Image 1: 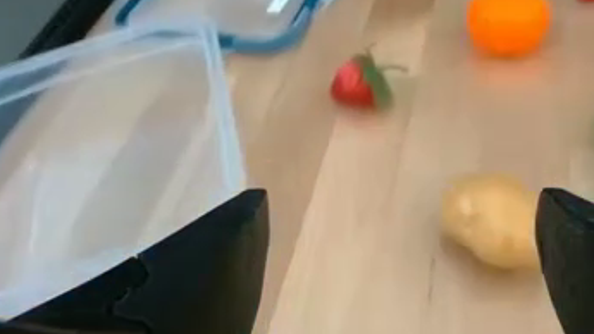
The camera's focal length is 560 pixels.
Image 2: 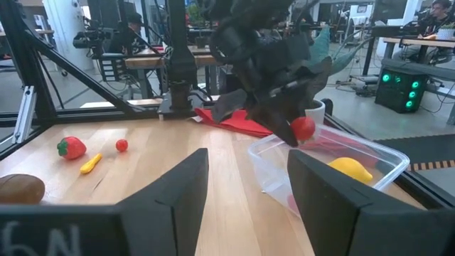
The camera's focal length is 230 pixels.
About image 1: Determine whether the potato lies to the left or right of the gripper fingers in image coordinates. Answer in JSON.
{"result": "right"}
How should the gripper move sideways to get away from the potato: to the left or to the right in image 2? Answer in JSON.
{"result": "right"}
